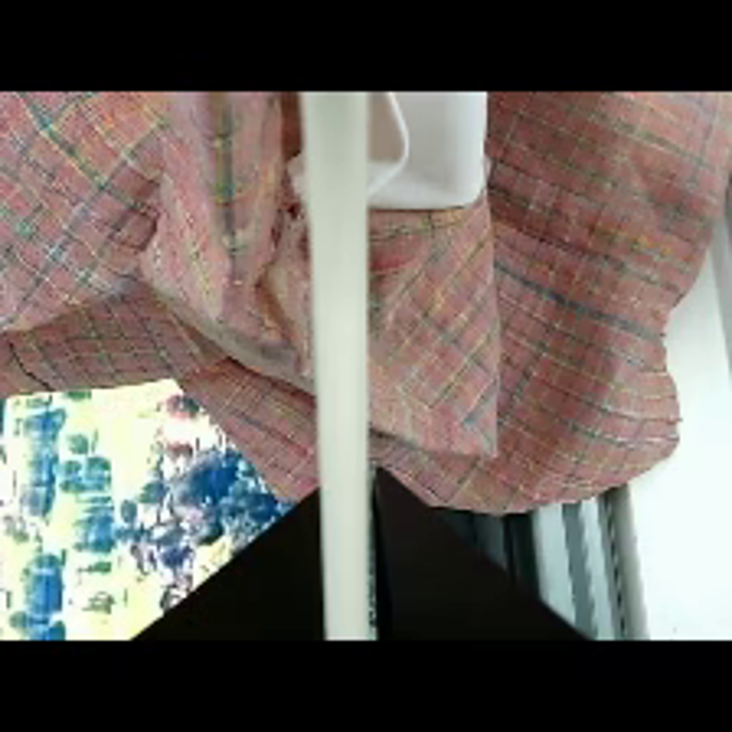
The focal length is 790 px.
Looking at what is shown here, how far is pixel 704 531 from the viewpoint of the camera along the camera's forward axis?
35.2cm

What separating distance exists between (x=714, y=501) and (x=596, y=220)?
14.1cm

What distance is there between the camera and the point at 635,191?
315 millimetres

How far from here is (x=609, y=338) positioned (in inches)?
12.56

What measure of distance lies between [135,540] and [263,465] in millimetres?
57

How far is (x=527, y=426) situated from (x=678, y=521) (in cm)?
8.8

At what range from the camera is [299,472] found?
31.1 centimetres

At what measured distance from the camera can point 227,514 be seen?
314mm

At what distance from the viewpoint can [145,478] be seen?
1.021 ft

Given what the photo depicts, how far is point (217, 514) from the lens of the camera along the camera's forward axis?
313 mm

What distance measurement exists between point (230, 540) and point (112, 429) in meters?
0.064

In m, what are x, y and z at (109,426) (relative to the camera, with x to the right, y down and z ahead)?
(-0.092, 0.019, 0.312)

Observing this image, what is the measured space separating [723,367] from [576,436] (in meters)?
0.097

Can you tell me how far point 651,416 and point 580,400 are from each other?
33mm

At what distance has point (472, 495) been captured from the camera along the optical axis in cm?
32.8

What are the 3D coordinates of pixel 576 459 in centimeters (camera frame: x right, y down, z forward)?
(9.7, 3.3, 32.4)

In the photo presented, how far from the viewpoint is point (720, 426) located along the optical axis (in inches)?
14.22

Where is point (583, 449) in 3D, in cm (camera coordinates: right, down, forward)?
(10.0, 2.9, 32.4)
